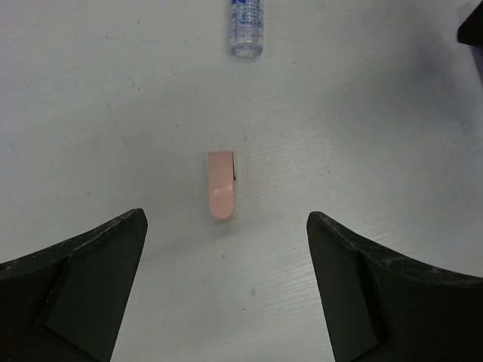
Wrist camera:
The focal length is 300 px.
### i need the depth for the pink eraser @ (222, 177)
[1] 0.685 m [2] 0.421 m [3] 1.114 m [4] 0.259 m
[4] 0.259 m

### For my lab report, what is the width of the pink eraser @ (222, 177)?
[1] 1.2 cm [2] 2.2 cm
[2] 2.2 cm

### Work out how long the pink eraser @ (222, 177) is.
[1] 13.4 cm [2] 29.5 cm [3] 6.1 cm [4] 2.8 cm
[3] 6.1 cm

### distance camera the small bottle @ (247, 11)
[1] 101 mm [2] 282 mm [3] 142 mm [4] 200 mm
[2] 282 mm

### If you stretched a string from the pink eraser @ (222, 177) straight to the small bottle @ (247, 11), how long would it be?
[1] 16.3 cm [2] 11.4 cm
[1] 16.3 cm

